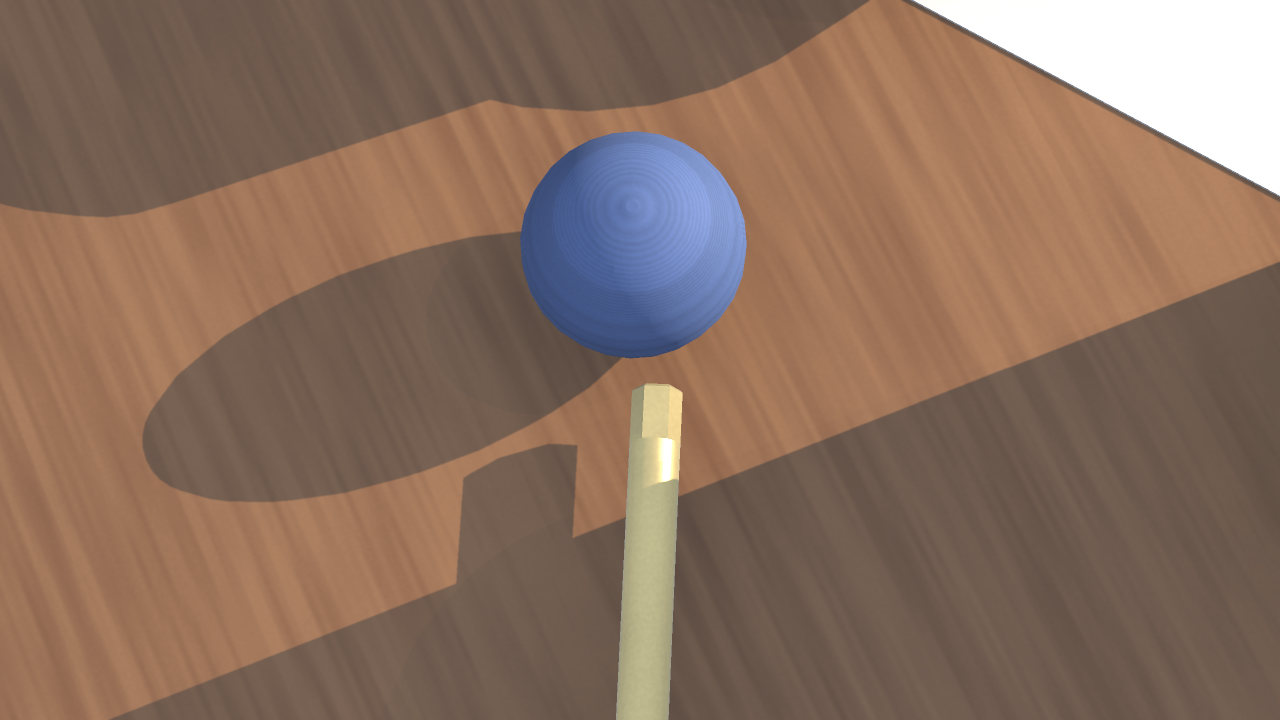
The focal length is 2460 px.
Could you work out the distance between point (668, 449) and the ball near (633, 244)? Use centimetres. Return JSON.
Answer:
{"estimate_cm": 3.8}
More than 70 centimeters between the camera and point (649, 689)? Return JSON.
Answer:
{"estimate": false}
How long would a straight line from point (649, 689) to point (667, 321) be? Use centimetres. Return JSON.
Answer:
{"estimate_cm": 6.2}
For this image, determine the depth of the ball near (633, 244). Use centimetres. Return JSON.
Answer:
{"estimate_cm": 41.3}
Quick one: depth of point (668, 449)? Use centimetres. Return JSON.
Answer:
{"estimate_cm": 42.7}
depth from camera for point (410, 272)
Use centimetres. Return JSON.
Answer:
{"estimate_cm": 45.3}
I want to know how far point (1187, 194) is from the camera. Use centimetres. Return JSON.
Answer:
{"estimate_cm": 45.6}
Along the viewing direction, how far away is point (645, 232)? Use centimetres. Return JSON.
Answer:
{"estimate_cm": 41.3}
